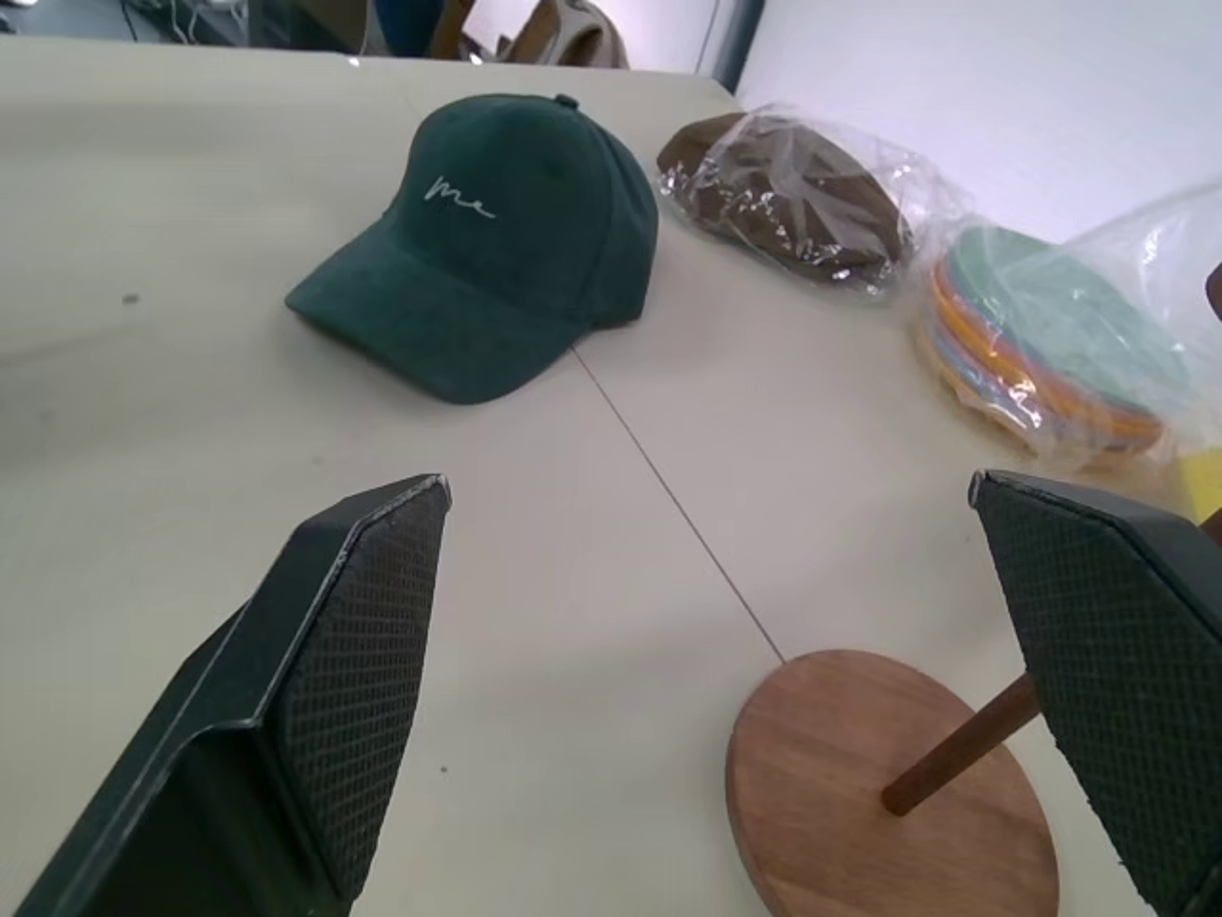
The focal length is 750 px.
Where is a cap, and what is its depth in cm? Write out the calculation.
Location: (489, 237)
Edge pixels: (402, 181), (595, 331)
Span in the image = √((595 − 402)² + (331 − 181)²) = 244 px
Physical span ≈ 15.1 cm
Distance = focal length × physical span ÷ span in the image = 750 × 15.1 ÷ 244 = 46.4 cm
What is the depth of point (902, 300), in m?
0.68
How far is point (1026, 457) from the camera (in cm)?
54.3
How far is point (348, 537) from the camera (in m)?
0.07
